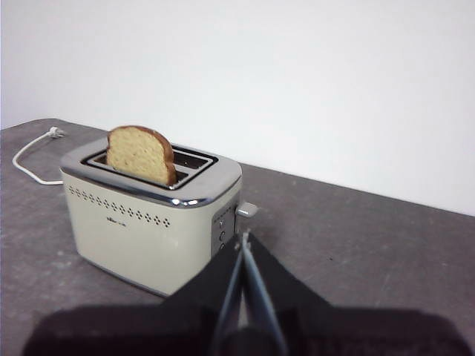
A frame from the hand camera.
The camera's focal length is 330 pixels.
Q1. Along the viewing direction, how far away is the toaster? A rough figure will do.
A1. ~0.42 metres

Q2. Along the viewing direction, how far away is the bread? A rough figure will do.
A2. ~0.45 metres

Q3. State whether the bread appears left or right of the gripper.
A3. Left

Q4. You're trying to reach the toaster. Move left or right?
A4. Left

